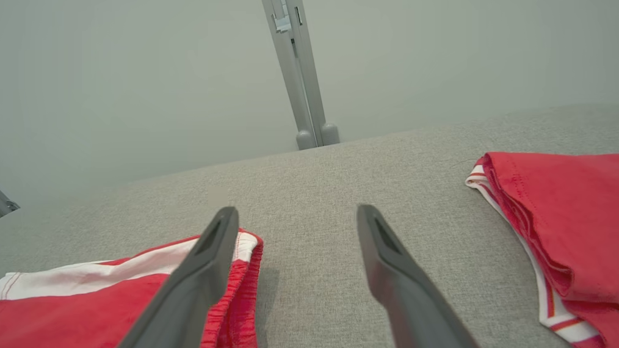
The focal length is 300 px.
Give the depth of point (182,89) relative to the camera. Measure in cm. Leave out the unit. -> 64.8
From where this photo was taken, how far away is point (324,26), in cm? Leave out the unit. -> 59.6
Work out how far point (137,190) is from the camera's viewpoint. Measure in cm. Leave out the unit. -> 41.5
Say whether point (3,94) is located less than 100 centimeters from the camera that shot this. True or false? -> true
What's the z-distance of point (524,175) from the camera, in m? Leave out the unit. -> 0.237
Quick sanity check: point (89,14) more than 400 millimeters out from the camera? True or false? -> true
